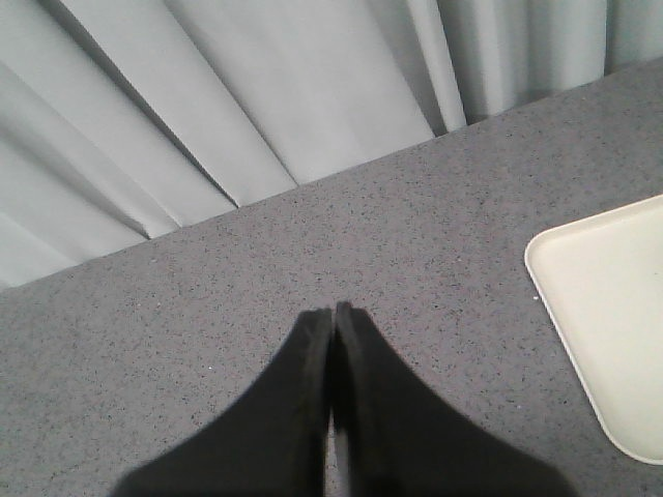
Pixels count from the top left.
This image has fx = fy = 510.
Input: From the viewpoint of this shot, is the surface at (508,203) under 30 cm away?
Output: no
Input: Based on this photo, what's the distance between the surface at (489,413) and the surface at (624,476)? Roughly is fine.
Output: ~10 cm
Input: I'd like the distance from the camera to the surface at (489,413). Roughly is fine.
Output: ~43 cm
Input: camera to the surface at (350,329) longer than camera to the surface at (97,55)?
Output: no
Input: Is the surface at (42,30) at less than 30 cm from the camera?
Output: no
